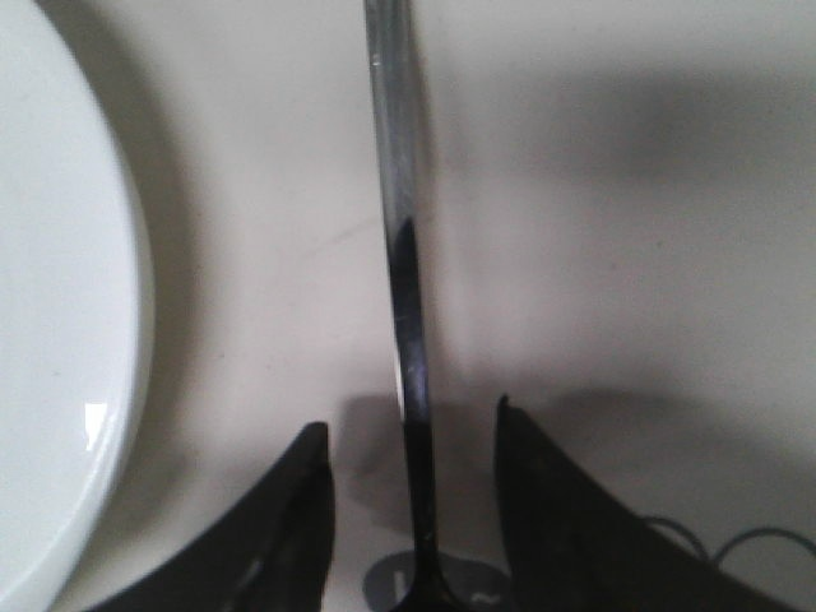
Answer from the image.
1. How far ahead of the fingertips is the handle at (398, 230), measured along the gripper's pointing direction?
29 mm.
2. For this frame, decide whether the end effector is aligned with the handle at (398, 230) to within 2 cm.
Nope.
